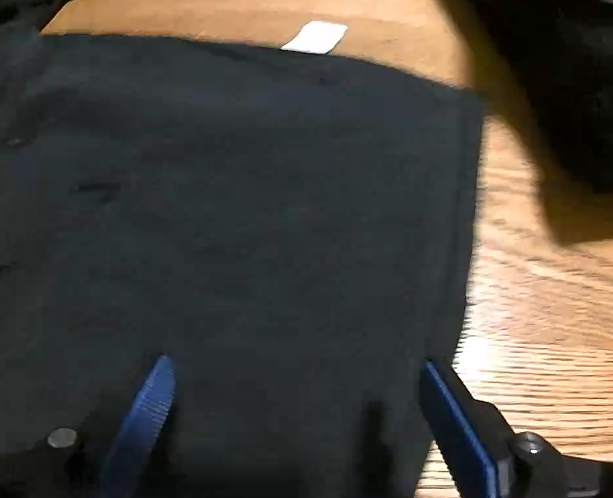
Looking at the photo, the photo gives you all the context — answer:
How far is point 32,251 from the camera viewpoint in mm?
214

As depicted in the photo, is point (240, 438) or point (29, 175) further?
point (29, 175)

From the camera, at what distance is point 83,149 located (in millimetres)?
245

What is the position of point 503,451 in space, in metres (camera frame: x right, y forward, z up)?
(0.042, 0.072, -0.043)

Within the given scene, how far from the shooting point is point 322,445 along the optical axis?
0.544ft

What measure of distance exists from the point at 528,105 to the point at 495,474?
10.82 inches

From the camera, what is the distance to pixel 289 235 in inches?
8.56

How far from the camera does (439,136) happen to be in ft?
0.79

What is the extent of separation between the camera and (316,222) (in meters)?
0.22

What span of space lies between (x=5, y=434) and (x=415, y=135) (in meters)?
0.30

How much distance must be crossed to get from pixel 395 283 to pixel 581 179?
0.16 metres

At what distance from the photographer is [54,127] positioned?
255 mm

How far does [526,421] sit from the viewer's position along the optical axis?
0.17 m

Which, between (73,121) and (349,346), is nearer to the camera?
(349,346)

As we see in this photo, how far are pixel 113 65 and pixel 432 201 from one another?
0.854ft

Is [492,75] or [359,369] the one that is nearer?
[359,369]

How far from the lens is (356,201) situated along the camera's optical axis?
8.78 inches

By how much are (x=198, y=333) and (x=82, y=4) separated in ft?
1.33

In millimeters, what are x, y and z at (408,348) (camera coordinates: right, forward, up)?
(49, 188, -48)

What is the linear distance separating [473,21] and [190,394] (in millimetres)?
363

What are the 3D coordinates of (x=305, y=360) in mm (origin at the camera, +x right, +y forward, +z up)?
(0, 186, -53)
